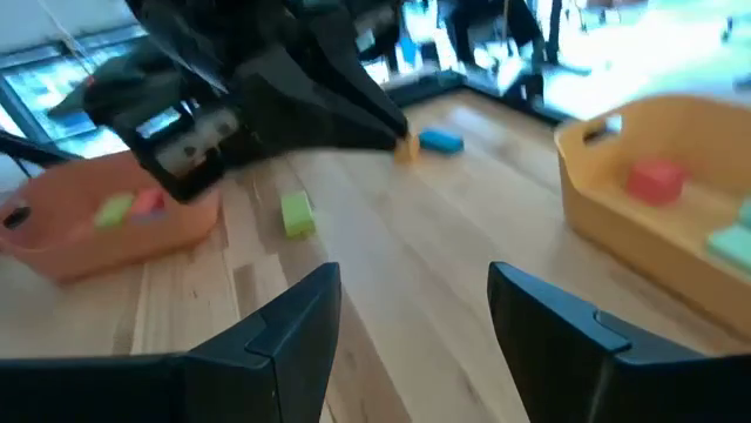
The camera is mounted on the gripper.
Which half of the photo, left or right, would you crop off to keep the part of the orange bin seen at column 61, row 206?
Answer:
right
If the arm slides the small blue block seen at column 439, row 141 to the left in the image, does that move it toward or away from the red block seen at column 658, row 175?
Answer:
away from
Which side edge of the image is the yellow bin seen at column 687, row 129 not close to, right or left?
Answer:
left
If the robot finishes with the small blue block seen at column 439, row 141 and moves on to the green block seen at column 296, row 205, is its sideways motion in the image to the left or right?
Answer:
left
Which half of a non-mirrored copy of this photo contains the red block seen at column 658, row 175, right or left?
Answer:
right
